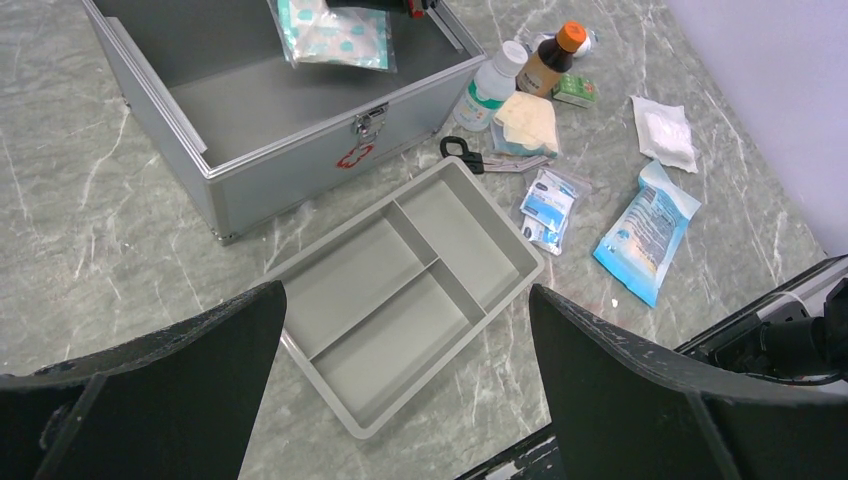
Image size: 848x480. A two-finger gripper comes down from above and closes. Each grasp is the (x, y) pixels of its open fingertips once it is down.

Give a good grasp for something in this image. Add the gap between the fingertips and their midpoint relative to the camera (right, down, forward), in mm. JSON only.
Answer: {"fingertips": [[415, 286], [452, 251]], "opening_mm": 54, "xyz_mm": [11, 24, 408]}

